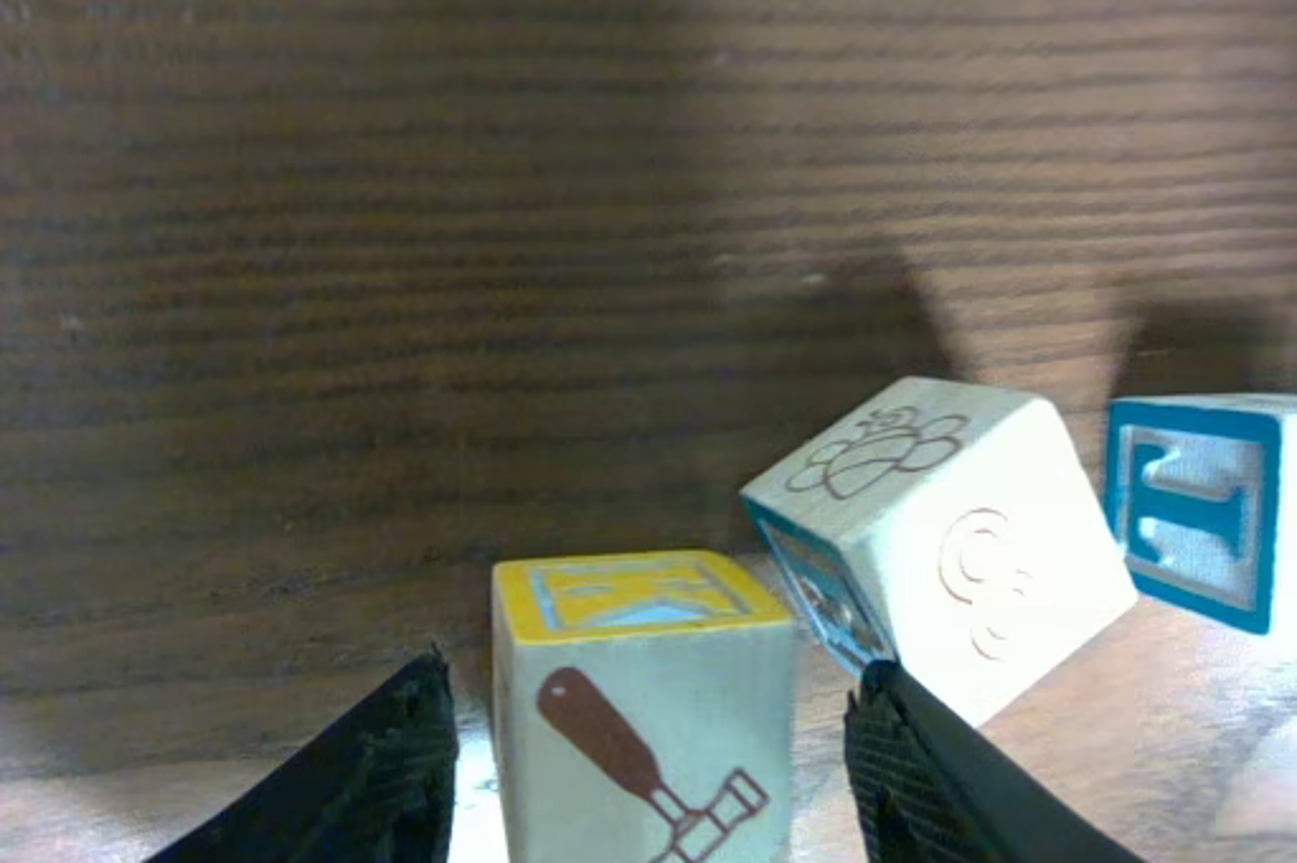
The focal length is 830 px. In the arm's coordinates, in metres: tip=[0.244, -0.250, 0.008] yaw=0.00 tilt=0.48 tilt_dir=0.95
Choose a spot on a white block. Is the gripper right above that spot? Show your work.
White block: pixel (1283, 491)
Where the gripper would land: (643, 707)
Offset right in the image ≈ 0.080 m
Offset up in the image ≈ 0.025 m
Image right, in the arm's axes = (cos(yaw), sin(yaw)) = (cos(0.00), sin(0.00)) = (1.000, 0.000)
Image up, in the arm's axes = (-sin(yaw), cos(yaw)) = (0.000, 1.000)
Move = offset right * image right + offset up * image up = 0.080 * (1.000, 0.000) + 0.025 * (0.000, 1.000) = (0.080, 0.025) m
Target = tip + move = (0.244, -0.250) + (0.080, 0.025) = (0.324, -0.225) m
Length of the move = sqrt(0.080^2 + 0.025^2) = 0.084 m
Lined up (within 0.02 m)? 0.084 >= 0.02, so no
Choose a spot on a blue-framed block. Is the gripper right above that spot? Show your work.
Blue-framed block: pixel (1214, 516)
Where the gripper would land: (643, 707)
Offset right in the image ≈ 0.081 m
Offset up in the image ≈ 0.019 m
Image right, in the arm's axes = (cos(yaw), sin(yaw)) = (cos(0.00), sin(0.00)) = (1.000, 0.000)
Image up, in the arm's axes = (-sin(yaw), cos(yaw)) = (0.000, 1.000)
Move = offset right * image right + offset up * image up = 0.081 * (1.000, 0.000) + 0.019 * (0.000, 1.000) = (0.081, 0.019) m
Target = tip + move = (0.244, -0.250) + (0.081, 0.019) = (0.325, -0.231) m
Length of the move = sqrt(0.081^2 + 0.019^2) = 0.083 m
Lined up (within 0.02 m)? 0.083 >= 0.02, so no
